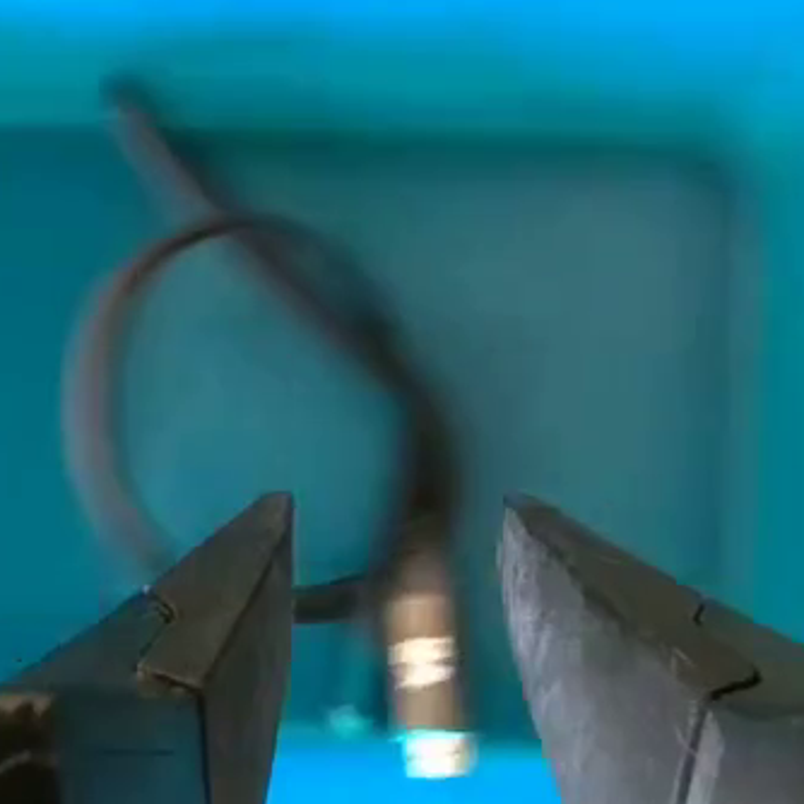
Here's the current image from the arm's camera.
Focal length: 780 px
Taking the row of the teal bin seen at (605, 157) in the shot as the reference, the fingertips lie below it.
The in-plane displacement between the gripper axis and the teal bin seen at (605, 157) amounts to 0.062 metres right and 0.048 metres up.
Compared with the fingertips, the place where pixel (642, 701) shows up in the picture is lower.
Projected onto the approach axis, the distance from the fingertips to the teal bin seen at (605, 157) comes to 0.125 metres.
